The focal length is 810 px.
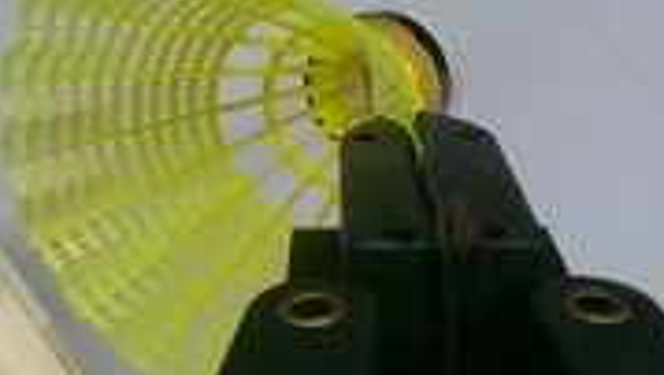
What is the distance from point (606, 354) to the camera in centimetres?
7.0

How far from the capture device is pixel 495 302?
0.087 m

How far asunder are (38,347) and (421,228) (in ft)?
0.737

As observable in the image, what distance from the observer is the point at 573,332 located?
2.90 inches

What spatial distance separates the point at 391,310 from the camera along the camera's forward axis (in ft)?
0.287

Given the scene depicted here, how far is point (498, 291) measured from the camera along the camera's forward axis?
0.087 meters

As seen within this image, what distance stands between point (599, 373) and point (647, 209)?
276mm

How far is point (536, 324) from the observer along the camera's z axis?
0.076 meters

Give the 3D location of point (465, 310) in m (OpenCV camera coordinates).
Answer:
(0.015, 0.013, 0.087)

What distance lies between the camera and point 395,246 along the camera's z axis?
88 mm

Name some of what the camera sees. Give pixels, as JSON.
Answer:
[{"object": "shuttlecock", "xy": [194, 142]}]

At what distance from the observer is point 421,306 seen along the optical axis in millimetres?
88

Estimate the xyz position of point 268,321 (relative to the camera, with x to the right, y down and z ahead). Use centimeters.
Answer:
(-0.6, 1.3, 7.8)
